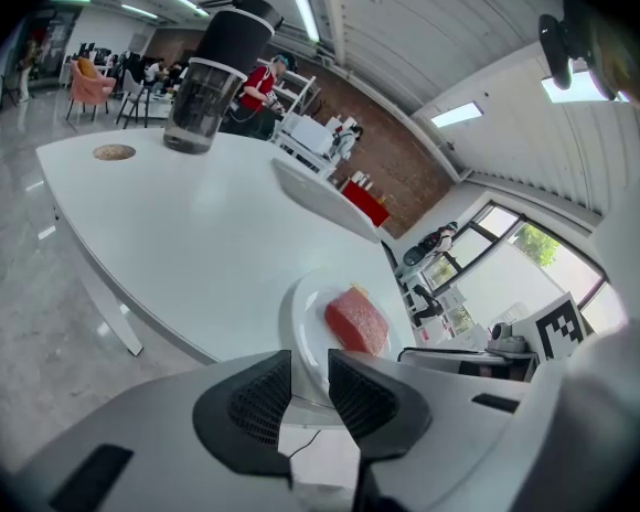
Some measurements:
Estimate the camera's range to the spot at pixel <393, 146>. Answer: ~3254 millimetres.
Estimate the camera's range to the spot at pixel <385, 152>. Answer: ~3351 millimetres.
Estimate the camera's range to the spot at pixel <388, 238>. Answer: ~4294 millimetres.
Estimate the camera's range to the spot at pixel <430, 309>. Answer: ~1795 millimetres.
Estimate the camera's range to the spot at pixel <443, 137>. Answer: ~2684 millimetres.
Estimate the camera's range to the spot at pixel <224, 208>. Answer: ~170 millimetres.
